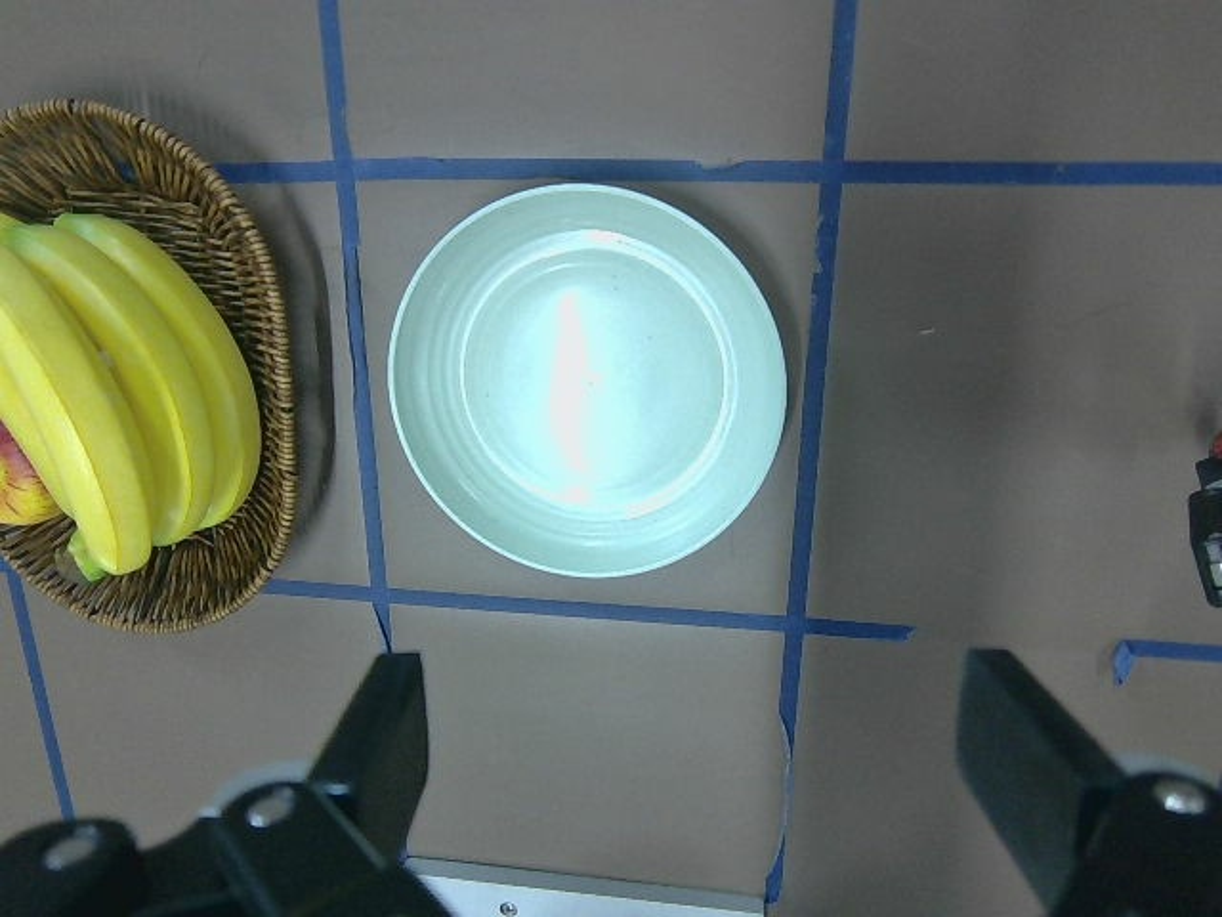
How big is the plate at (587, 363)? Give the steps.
Actual span ≈ 19.6 cm
Opposite edges: (444, 237), (729, 522)
Span in pixels = √((729 − 444)² + (522 − 237)²) = 403 px
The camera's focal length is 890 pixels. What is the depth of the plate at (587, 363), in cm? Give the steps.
Depth = focal length × actual span / span in pixels = 890 × 19.6 / 403 = 43.3 cm
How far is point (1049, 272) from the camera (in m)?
0.413
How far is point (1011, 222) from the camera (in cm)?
40.8
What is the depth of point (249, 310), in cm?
45.6
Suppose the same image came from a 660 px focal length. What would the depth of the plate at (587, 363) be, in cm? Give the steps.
Depth = focal length × actual span / span in pixels = 660 × 19.6 / 403 = 32.1 cm
